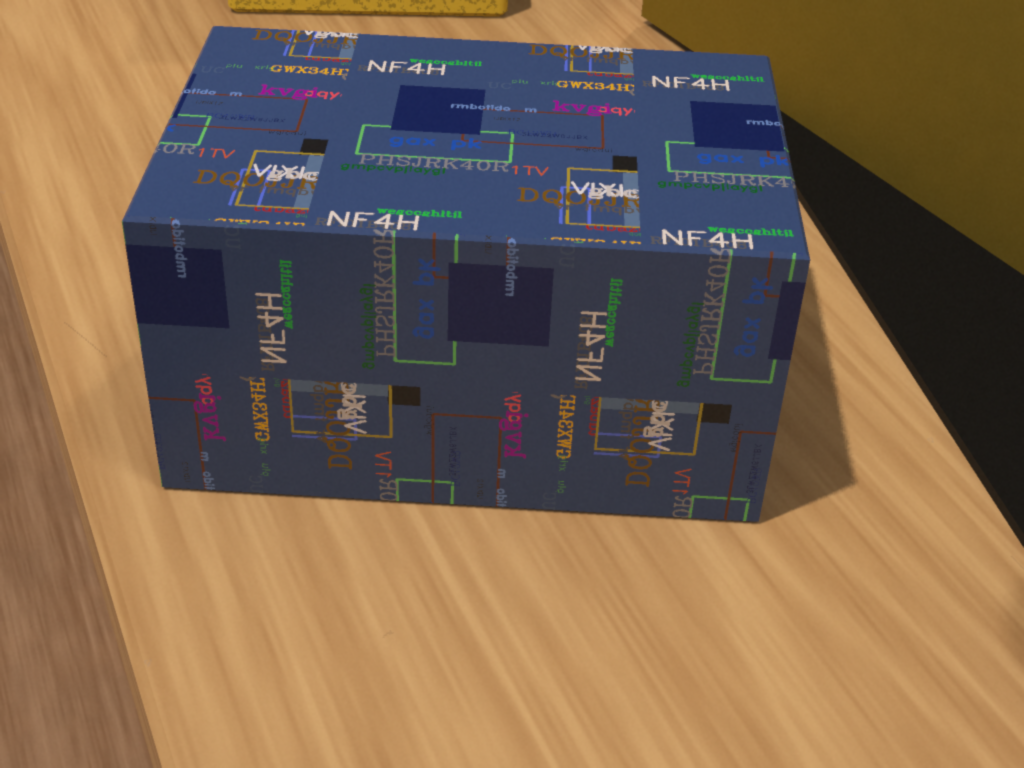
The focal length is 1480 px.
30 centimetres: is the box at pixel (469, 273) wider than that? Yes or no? no
